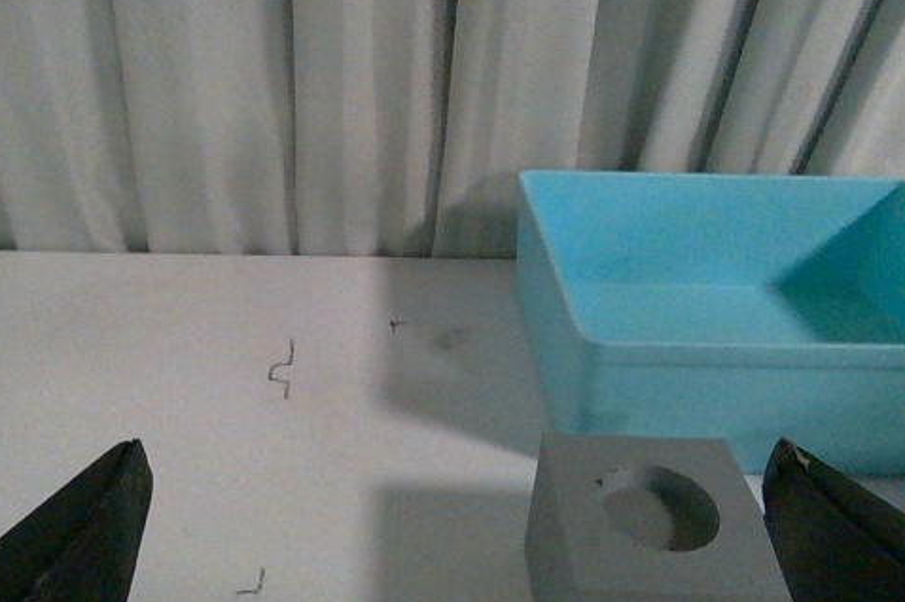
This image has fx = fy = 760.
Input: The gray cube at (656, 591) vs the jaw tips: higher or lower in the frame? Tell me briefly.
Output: The gray cube at (656, 591) is lower in the frame.
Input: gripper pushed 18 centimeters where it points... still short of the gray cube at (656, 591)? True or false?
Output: False.
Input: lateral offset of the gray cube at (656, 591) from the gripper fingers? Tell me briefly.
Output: Best guess: 10.1 centimeters right.
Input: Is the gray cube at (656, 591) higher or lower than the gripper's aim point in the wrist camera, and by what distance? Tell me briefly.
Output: Moving 17.6 centimeters down aligns it.
